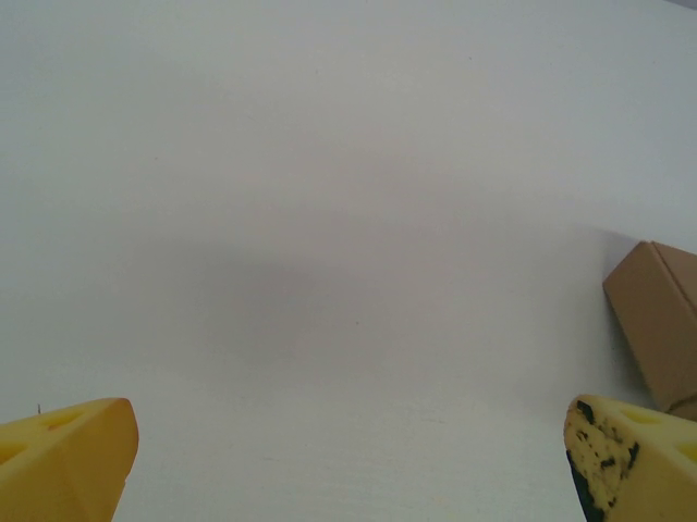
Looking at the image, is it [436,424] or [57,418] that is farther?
[436,424]

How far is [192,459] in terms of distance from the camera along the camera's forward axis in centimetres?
19.9

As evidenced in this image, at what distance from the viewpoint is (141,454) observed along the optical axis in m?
0.196

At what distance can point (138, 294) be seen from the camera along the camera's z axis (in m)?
0.224

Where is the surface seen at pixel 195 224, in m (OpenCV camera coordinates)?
(-0.086, -0.021, 0.246)

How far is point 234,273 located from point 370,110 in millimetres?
156

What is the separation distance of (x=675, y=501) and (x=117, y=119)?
0.993ft

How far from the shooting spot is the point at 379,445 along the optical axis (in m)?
0.218

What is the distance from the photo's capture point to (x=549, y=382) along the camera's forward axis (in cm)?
25.0

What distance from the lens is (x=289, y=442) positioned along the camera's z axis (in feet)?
0.690

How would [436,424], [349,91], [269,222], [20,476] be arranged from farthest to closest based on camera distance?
[349,91]
[269,222]
[436,424]
[20,476]

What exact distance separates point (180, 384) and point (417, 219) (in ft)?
0.558

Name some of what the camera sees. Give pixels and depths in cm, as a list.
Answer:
- box [657, 315]: 23.7 cm

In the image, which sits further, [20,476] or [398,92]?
[398,92]

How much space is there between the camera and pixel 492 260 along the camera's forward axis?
0.276m

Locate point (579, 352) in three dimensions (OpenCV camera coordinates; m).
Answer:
(0.146, 0.057, 0.262)

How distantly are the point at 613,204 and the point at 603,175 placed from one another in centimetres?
2.6

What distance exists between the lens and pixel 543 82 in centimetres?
35.8
